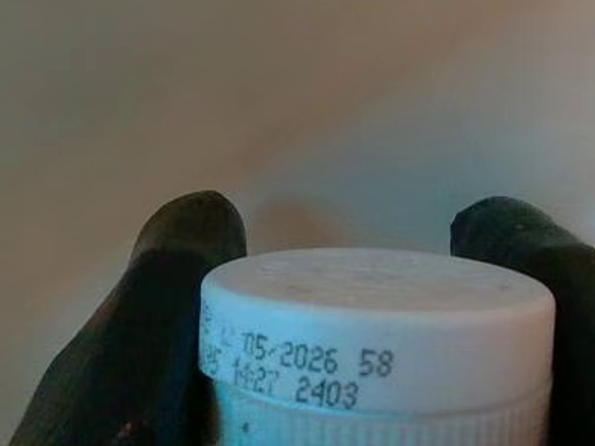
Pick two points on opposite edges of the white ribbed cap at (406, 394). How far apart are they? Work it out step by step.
True size ≈ 3.3 cm
Endpoints: (213, 384), (549, 402)
Size in pixels = √((549 − 213)² + (402 − 384)²) = 336 px
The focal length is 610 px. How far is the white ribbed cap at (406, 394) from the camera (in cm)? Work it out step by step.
Depth = focal length × true size ÷ size in pixels = 610 × 3.3 ÷ 336 = 6.0 cm
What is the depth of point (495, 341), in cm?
5.7
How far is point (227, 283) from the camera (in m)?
0.06
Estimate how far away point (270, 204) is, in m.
0.12
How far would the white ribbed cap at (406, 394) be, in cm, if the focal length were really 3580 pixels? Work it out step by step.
Depth = focal length × true size ÷ size in pixels = 3580 × 3.3 ÷ 336 = 35.2 cm
